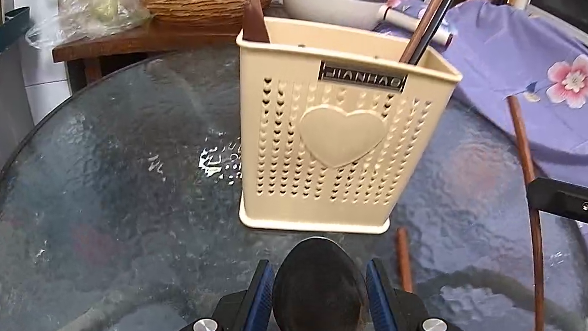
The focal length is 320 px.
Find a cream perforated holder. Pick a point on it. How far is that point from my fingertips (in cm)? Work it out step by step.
Where the fingertips would meet: pixel (321, 268), depth ~ 13.1 cm
Cream perforated holder: pixel (339, 127), depth ~ 20.2 cm
Forward = object depth - fingertip depth = 20.2 - 13.1 = 7.1 cm
Right of the fingertips ~ 1.1 cm
Down from the fingertips ~ -7.2 cm
Total distance = sqrt(forward**2 + right**2 + down**2) = sqrt(7.1**2 + 1.1**2 + (-7.2)**2) = 10.2 cm
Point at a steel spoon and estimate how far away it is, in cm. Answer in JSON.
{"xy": [320, 298], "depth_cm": 10.7}
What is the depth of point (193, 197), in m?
0.28
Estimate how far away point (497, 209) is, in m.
0.35
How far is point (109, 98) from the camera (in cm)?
38.4
